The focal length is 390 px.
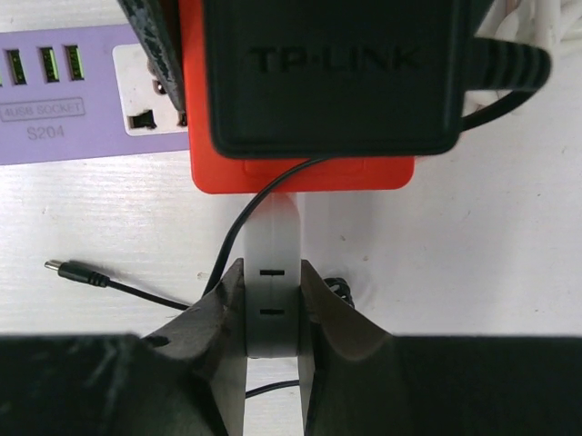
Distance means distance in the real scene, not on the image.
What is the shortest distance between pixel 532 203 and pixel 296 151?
0.187 meters

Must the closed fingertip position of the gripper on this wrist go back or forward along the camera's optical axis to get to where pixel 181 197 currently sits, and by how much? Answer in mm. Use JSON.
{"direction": "forward", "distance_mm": 46}

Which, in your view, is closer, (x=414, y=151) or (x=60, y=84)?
(x=414, y=151)

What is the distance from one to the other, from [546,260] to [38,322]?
277mm

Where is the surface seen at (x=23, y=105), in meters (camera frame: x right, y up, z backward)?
(-0.103, 0.043, -0.146)

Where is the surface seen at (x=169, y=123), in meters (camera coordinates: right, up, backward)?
(-0.047, 0.037, -0.151)

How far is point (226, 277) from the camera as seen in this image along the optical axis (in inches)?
4.75

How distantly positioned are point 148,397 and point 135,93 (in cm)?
13.0

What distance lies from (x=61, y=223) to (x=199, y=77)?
143 millimetres

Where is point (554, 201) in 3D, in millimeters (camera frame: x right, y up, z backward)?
(134, 9, -204)

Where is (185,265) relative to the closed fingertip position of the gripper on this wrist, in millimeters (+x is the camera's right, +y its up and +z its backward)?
(-49, -6, -55)

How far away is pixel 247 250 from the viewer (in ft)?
0.392

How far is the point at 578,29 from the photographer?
0.598 feet

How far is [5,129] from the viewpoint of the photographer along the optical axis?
5.82 inches

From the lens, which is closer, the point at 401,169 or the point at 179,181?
the point at 401,169

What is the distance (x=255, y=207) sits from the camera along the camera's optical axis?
115mm

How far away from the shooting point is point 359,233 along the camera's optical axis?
20.4 centimetres

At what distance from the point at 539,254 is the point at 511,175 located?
47 millimetres

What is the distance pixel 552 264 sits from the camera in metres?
0.213

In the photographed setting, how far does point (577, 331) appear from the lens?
224 mm

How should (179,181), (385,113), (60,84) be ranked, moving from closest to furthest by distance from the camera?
(385,113) < (60,84) < (179,181)

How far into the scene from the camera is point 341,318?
0.293ft

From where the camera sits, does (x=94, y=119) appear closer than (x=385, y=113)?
No

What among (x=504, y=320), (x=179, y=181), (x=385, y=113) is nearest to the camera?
(x=385, y=113)

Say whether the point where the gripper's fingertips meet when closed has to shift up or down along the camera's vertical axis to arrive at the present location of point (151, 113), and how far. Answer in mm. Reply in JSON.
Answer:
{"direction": "up", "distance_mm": 60}

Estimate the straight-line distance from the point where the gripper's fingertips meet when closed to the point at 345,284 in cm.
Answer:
6.8

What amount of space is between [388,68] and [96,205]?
0.177m
